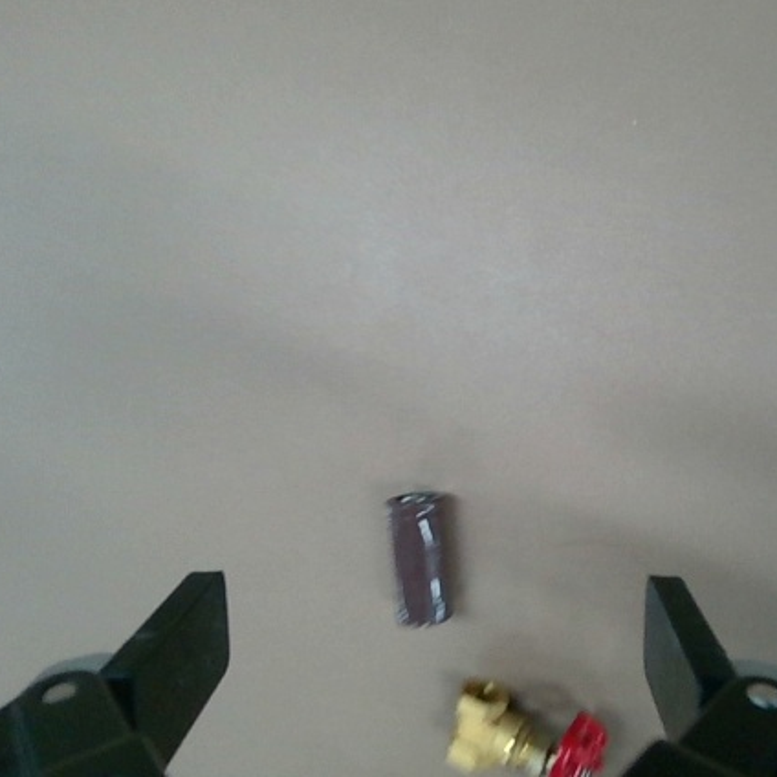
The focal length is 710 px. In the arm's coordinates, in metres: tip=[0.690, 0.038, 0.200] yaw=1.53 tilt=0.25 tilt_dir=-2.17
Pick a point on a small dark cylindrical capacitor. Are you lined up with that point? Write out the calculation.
Small dark cylindrical capacitor: pixel (420, 558)
Spot straight below the gripper: (546, 484)
Gap right in the image ~ -0.060 m
Gap up in the image ~ -0.033 m
Image right, in the arm's axes = (cos(yaw), sin(yaw)) = (cos(1.53), sin(1.53)) = (0.041, 0.999)
Image up, in the arm's axes = (-sin(yaw), cos(yaw)) = (-0.999, 0.041)
Move = gap right * image right + gap up * image up = -0.060 * (0.041, 0.999) + (-0.033) * (-0.999, 0.041) = (0.031, -0.061) m
New position = tip + move = (0.690, 0.038) + (0.031, -0.061) = (0.721, -0.023) m
Distance to move = sqrt(0.031**2 + (-0.061)**2) = 0.068 m
Lined up (within 0.02 m)? 0.068 >= 0.02, so no
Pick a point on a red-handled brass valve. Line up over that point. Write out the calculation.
Red-handled brass valve: pixel (532, 741)
Spot straight below the gripper: (546, 484)
Gap right in the image ~ -0.007 m
Gap up in the image ~ -0.119 m
Image right, in the arm's axes = (cos(yaw), sin(yaw)) = (cos(1.53), sin(1.53)) = (0.041, 0.999)
Image up, in the arm's axes = (-sin(yaw), cos(yaw)) = (-0.999, 0.041)
Move = gap right * image right + gap up * image up = -0.007 * (0.041, 0.999) + (-0.119) * (-0.999, 0.041) = (0.119, -0.012) m
New position = tip + move = (0.690, 0.038) + (0.119, -0.012) = (0.809, 0.026) m
Distance to move = sqrt(0.119**2 + (-0.012)**2) = 0.120 m
Lined up before moving (within 0.02 m)? 0.120 >= 0.02, so no
